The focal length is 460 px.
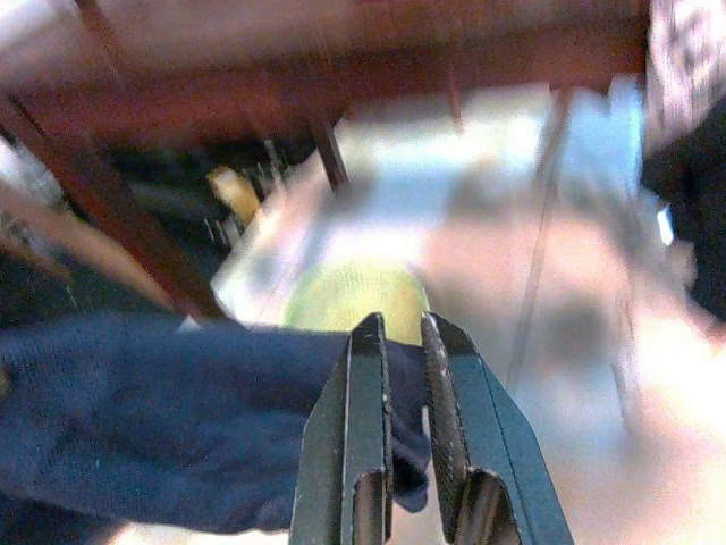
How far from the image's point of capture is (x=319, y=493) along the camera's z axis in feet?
0.217

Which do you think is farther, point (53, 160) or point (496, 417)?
point (53, 160)

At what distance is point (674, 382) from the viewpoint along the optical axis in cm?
77.7

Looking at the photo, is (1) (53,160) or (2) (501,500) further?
(1) (53,160)

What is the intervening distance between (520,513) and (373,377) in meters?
0.032

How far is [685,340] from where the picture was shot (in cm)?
81.5

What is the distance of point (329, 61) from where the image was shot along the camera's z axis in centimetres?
30.2

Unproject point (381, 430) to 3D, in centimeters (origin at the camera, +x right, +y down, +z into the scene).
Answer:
(0.3, 2.6, 7.4)

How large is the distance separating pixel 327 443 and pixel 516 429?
3.0cm

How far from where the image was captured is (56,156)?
0.525 meters

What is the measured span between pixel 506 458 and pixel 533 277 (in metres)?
0.963

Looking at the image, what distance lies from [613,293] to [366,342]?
37.33 inches

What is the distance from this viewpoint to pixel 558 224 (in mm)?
1042

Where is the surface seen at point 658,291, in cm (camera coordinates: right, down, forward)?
(56.6, 4.8, 88.1)

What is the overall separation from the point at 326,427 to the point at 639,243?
1.056 m

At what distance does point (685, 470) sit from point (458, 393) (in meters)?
0.830

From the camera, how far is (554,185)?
1110mm

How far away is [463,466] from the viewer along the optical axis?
0.068 m

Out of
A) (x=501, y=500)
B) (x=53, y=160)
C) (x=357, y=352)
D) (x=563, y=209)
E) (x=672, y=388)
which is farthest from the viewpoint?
(x=563, y=209)

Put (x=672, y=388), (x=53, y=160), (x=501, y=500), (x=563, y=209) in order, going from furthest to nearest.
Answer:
(x=563, y=209)
(x=672, y=388)
(x=53, y=160)
(x=501, y=500)

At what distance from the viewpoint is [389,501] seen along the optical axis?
73mm

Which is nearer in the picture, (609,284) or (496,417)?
(496,417)

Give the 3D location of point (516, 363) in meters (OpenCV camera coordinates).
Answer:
(0.287, 0.183, 0.865)
